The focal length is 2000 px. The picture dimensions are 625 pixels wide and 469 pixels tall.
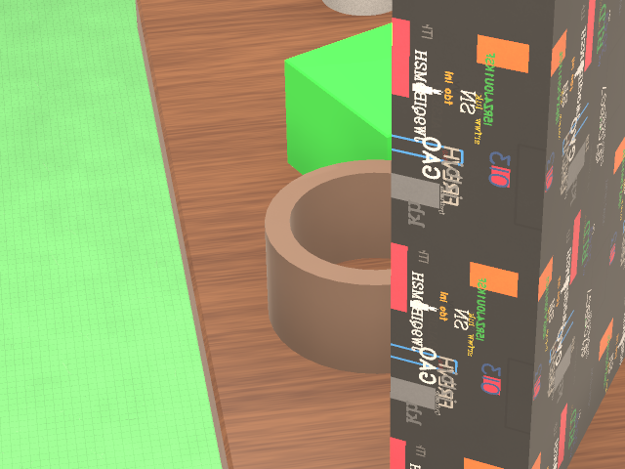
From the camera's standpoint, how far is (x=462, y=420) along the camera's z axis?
75.6 centimetres

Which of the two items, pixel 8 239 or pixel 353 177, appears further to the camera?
pixel 8 239

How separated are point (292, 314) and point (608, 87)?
7.99 inches

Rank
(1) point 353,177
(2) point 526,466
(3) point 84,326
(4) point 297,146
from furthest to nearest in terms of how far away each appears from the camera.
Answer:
1. (3) point 84,326
2. (4) point 297,146
3. (1) point 353,177
4. (2) point 526,466

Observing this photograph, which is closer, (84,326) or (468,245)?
(468,245)

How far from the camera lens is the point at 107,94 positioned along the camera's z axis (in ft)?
7.540

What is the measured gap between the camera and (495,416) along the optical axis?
748 millimetres

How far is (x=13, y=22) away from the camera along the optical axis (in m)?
2.442

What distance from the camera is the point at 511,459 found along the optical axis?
29.76 inches

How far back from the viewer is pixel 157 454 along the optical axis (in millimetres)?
1783

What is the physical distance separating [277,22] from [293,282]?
0.304 meters

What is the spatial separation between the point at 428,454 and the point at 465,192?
12.5 cm

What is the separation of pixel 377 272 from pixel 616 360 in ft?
0.363

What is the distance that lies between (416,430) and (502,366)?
0.053m

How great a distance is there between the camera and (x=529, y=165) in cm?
68.0

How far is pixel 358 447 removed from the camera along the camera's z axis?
83.3 centimetres

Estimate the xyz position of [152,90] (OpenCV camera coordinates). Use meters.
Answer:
(-0.087, -0.079, 1.093)

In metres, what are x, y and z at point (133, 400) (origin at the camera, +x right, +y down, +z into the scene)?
(-0.165, 0.153, 1.846)

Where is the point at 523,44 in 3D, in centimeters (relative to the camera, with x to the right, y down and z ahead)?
(6.9, -6.2, 65.5)

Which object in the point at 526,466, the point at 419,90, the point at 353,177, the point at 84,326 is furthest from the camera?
the point at 84,326

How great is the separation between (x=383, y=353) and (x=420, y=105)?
20.5cm

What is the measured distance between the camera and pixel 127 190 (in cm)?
213.4

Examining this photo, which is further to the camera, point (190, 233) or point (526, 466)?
point (190, 233)
